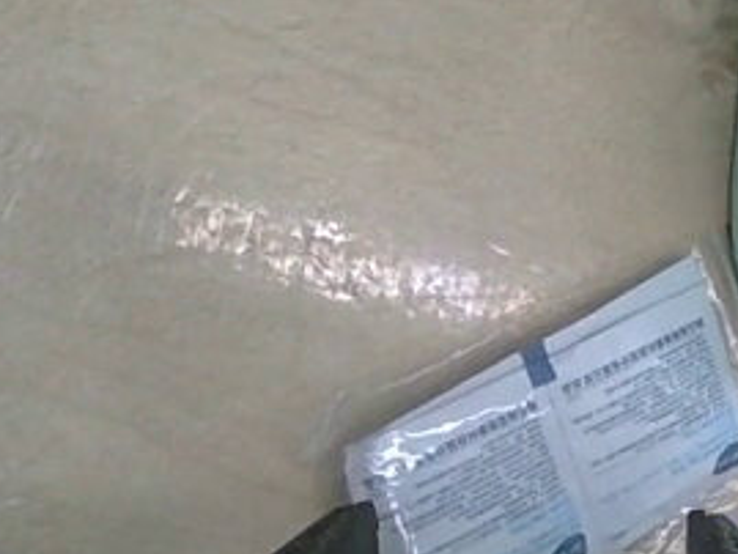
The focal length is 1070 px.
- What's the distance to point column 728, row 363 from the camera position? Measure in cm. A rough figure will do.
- About 25 centimeters
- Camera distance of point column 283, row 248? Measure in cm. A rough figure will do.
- About 23 centimeters
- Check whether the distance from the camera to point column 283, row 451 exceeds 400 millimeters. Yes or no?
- No
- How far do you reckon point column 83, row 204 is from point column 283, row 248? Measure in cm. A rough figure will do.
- About 4 centimeters
